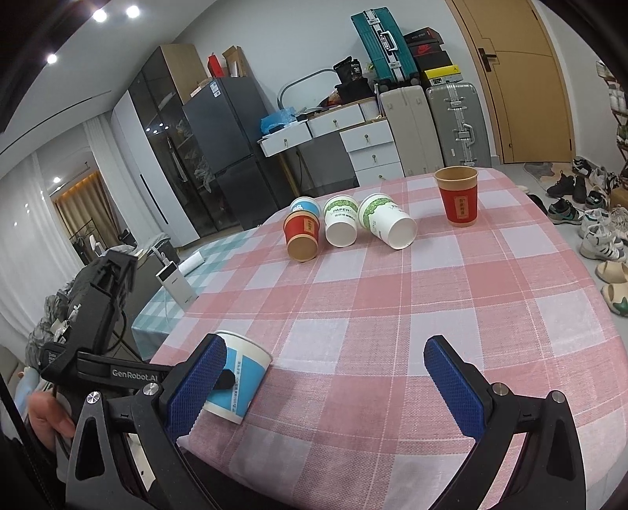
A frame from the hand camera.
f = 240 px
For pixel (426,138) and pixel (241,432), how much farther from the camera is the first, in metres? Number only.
1.11
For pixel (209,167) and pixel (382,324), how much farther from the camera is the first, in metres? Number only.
1.81
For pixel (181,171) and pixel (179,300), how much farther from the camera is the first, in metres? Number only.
1.48
